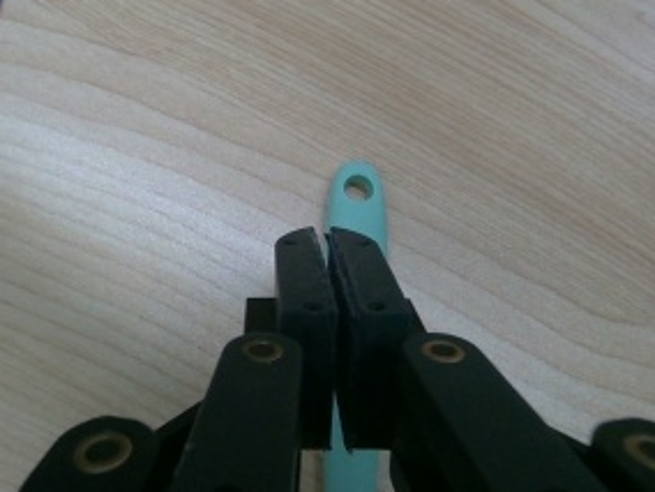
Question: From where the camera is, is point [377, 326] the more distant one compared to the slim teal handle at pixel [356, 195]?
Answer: Nope

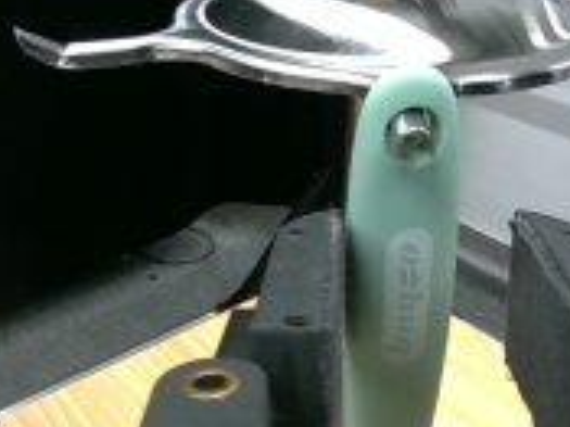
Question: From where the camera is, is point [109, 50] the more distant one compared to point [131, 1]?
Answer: Nope

